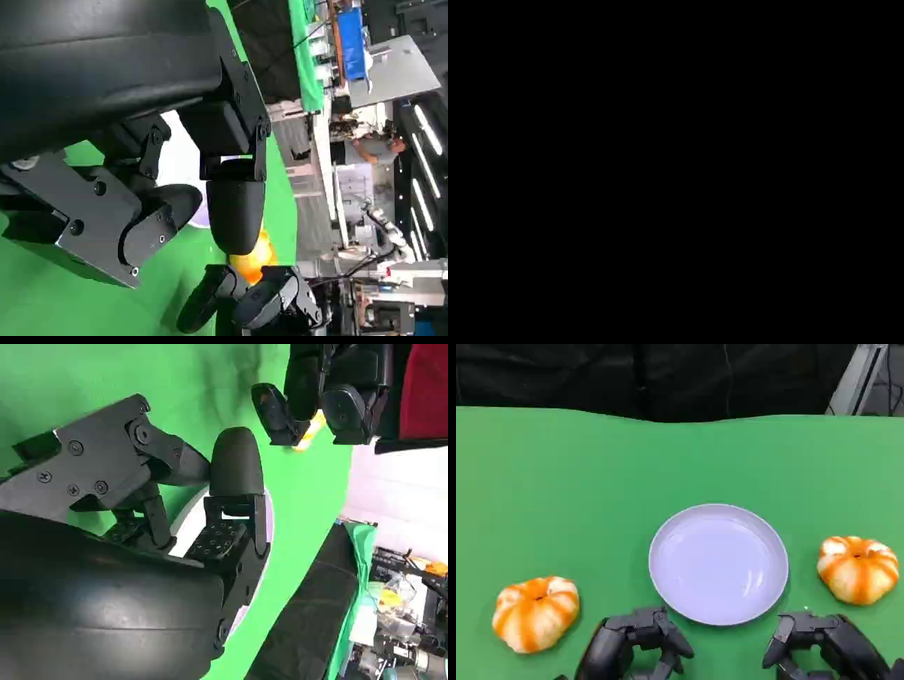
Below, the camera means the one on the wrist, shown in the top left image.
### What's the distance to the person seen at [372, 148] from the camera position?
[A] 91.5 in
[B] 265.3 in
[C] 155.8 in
[C] 155.8 in

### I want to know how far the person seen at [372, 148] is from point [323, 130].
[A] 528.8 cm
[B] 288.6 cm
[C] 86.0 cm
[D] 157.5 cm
[B] 288.6 cm

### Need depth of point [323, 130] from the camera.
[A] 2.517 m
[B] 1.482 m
[B] 1.482 m

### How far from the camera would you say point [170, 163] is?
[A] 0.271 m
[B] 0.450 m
[A] 0.271 m

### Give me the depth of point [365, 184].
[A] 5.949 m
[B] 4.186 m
[B] 4.186 m

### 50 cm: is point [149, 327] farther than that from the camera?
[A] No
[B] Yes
[A] No

